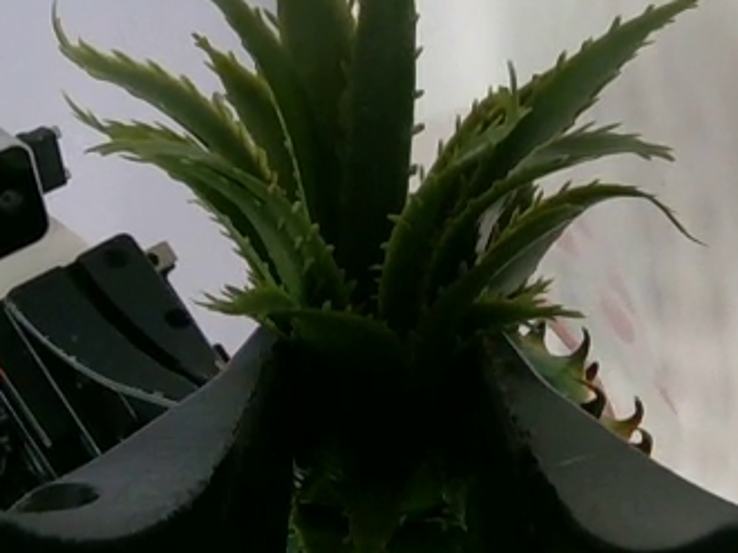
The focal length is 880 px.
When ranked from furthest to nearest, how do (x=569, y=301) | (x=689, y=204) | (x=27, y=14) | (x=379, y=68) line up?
(x=27, y=14) → (x=569, y=301) → (x=689, y=204) → (x=379, y=68)

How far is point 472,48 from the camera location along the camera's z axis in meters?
0.643

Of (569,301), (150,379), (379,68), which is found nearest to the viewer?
(379,68)

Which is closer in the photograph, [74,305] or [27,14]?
[74,305]

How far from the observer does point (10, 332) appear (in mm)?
294

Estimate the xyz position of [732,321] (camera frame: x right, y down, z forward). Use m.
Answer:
(0.191, 0.020, 0.450)

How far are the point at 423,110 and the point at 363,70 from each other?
2.013ft

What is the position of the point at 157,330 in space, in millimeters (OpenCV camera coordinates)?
(-72, 15, 296)

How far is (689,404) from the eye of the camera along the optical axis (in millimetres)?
484

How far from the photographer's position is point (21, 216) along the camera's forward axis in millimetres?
307

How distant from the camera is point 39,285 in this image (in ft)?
0.963

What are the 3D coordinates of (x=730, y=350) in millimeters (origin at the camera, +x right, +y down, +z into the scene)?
(191, 35, 454)

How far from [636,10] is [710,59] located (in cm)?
6.4

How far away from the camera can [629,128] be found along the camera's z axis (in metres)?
0.504

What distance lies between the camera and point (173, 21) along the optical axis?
94.3 centimetres

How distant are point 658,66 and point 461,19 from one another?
0.701ft

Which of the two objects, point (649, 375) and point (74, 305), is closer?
point (74, 305)

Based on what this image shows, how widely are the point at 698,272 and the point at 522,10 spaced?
0.749ft

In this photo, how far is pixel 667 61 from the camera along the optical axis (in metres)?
0.471

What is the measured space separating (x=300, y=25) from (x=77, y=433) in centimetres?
21.3

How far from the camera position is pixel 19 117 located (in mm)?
869

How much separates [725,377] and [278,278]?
394 mm

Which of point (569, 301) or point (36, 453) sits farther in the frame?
point (569, 301)
